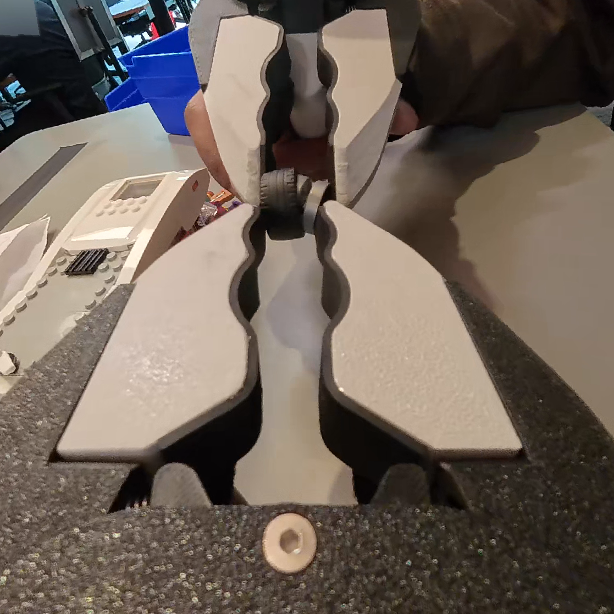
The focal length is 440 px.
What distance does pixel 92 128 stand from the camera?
0.647 m

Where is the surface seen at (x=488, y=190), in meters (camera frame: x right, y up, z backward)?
(0.125, 0.084, -0.302)

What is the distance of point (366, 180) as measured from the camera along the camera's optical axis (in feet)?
0.473

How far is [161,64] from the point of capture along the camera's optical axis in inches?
17.07

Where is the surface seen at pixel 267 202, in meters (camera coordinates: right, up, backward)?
(-0.012, 0.033, -0.132)

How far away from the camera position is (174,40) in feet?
1.671

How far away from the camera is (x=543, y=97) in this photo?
0.346 meters

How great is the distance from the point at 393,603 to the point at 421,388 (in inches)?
1.24

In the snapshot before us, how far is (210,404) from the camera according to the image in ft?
0.235

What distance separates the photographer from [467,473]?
0.214 ft

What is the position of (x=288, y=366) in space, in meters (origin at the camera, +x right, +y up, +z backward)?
(-0.010, -0.028, -0.241)

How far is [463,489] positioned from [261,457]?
15.8 centimetres

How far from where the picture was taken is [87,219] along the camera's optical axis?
23.9 centimetres

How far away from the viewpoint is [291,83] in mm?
196

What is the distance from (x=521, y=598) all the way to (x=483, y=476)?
0.015 metres
